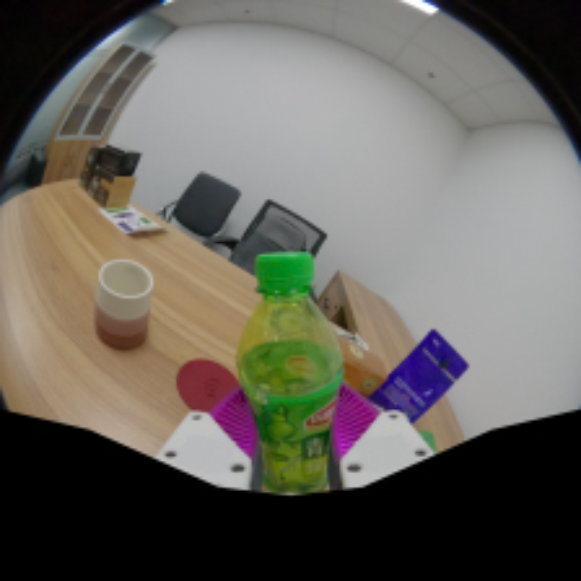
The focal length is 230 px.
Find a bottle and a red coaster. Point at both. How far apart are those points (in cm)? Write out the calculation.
Bottle: at (289, 359), depth: about 8.9 cm
Red coaster: at (203, 385), depth: about 24.7 cm
Offset across the image: about 14.1 cm
Depth offset = 24.7 - 8.9 = 15.8 cm
Distance = sqrt(offset across the image^2 + depth offset^2) = sqrt(14.1^2 + 15.8^2) = 21.2 cm
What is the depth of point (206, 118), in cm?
129.8
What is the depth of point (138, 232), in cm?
44.0
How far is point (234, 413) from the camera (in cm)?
9.7
